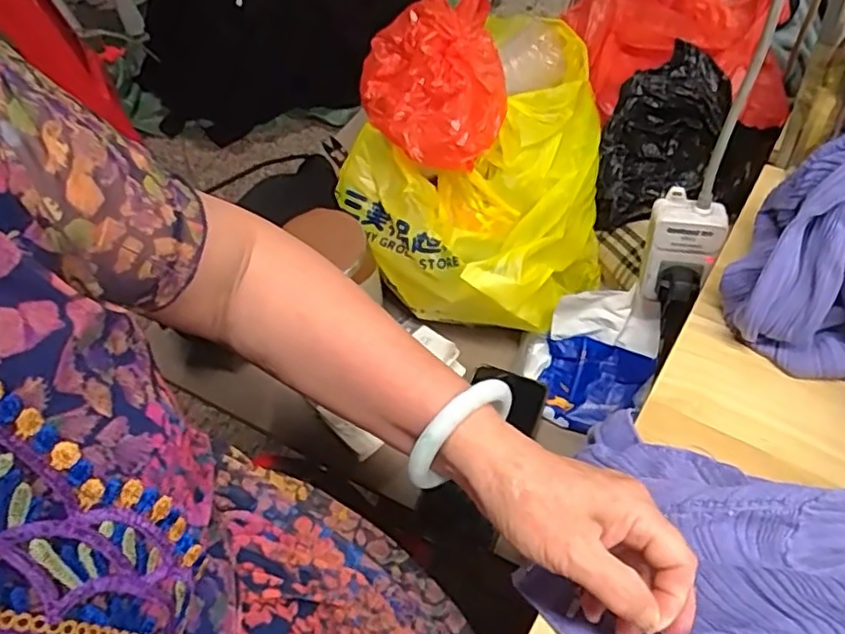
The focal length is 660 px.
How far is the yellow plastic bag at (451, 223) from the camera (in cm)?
69.3
